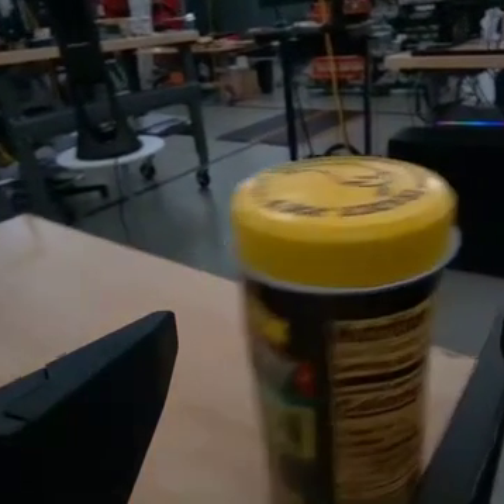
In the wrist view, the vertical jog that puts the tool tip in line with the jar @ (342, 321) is 1 cm up.
